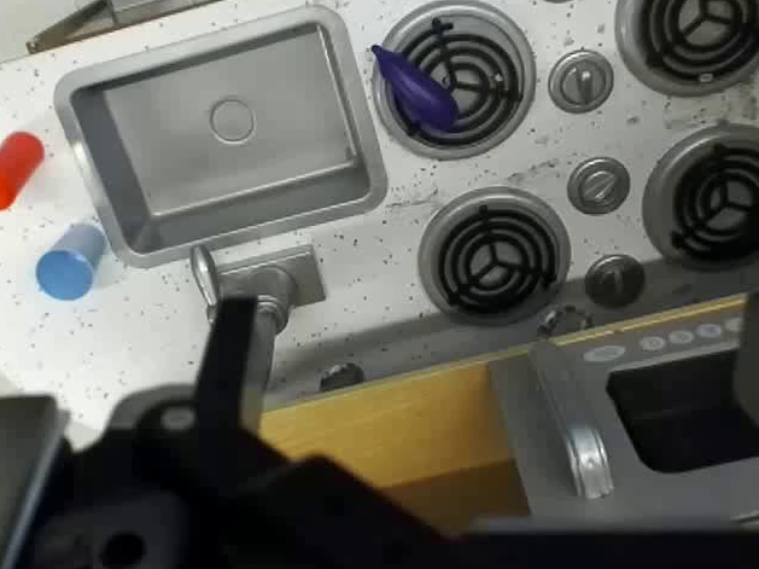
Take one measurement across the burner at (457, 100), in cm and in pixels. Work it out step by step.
Real span: about 13.0 cm
Edges: (442, 3), (467, 155)
Apparent span = sqrt((467 - 442)^2 + (155 - 3)^2) = 154 px
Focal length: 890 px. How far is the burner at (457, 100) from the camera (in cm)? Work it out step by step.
Depth = focal length * real span / apparent span = 890 * 13.0 / 154 = 75.1 cm
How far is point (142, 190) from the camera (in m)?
0.816
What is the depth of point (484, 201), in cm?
77.3
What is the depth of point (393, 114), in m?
0.748
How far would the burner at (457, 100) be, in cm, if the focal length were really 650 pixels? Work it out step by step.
Depth = focal length * real span / apparent span = 650 * 13.0 / 154 = 54.9 cm
